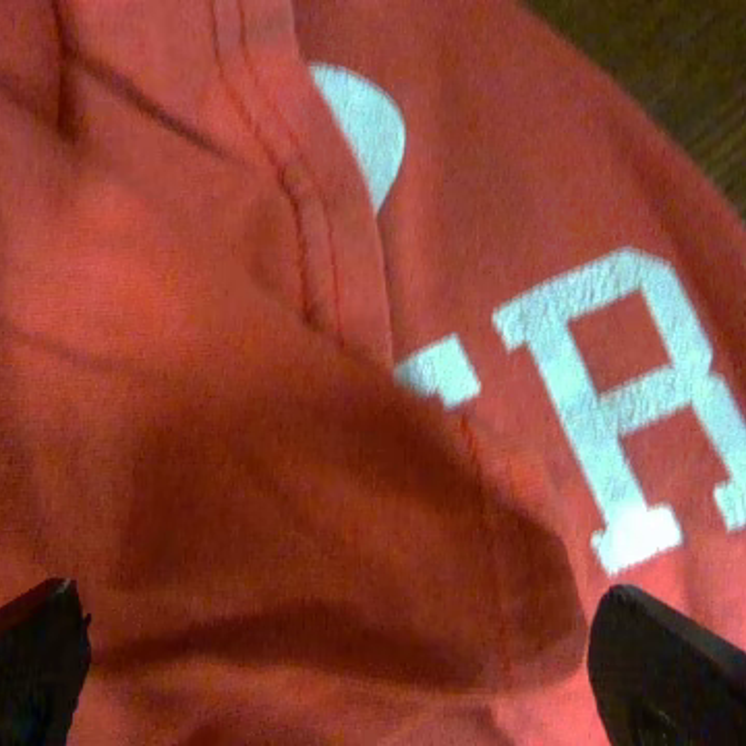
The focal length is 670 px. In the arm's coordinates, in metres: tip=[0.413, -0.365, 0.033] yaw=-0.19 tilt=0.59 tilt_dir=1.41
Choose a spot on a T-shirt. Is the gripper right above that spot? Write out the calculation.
T-shirt: at (241, 309)
Where the gripper would land: (338, 599)
Gap right in the image ≈ -0.017 m
Gap up in the image ≈ 0.049 m
Image right, in the arm's axes = (cos(yaw), sin(yaw)) = (cos(-0.19), sin(-0.19)) = (0.982, -0.189)
Image up, in the arm's axes = (-sin(yaw), cos(yaw)) = (0.189, 0.982)
Move = gap right * image right + gap up * image up = -0.017 * (0.982, -0.189) + 0.049 * (0.189, 0.982) = (-0.007, 0.051) m
New position = tip + move = (0.413, -0.365) + (-0.007, 0.051) = (0.406, -0.314) m
Distance to move = sqrt((-0.007)^2 + 0.051^2) = 0.051 m
Lined up (within 0.02 m)? 0.051 >= 0.02, so no
